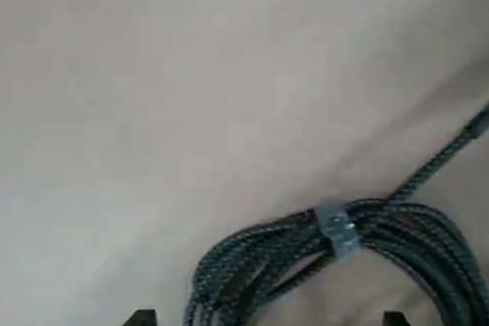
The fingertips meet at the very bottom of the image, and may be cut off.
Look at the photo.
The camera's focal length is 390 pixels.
Question: What distance lies between the grey clip and the tips of the gripper (cm)? Answer in JSON.
Answer: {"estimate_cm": 4.6}

